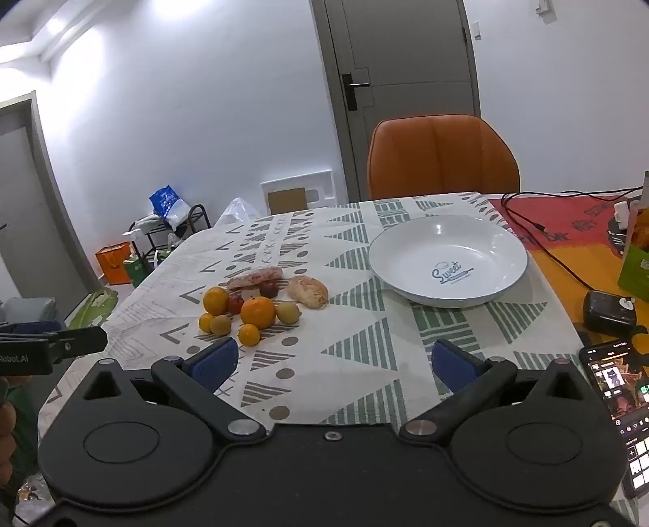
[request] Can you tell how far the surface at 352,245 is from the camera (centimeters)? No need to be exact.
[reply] approximately 48 centimeters
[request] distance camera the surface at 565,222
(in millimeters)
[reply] approximately 443 millimeters
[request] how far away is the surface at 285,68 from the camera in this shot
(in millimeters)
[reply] approximately 1478 millimeters
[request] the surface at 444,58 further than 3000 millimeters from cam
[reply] no
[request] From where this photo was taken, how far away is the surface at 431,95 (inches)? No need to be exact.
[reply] approximately 59 inches
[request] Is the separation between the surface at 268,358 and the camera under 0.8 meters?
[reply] yes
